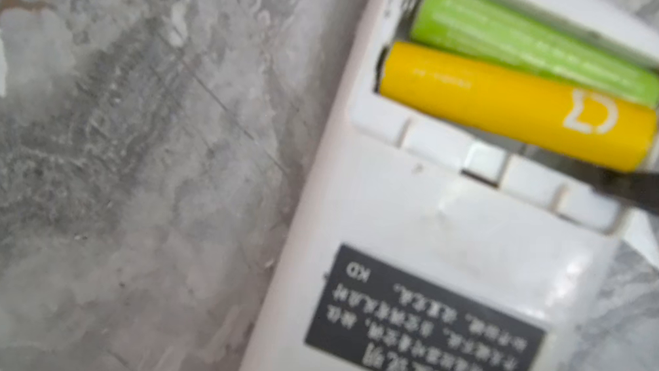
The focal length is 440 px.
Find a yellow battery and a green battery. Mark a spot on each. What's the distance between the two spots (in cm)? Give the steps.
Yellow battery: at (556, 116), depth ≈ 6.9 cm
Green battery: at (464, 23), depth ≈ 7.0 cm
Difference in the image plane ≈ 2.0 cm
Depth difference = 7.0 − 6.9 = 0.1 cm
Distance = √(difference in the image plane² + depth difference²) = √(2.0² + 0.1²) = 2.0 cm
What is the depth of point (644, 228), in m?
0.09
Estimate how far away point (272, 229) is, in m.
0.09
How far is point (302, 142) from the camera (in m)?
0.09
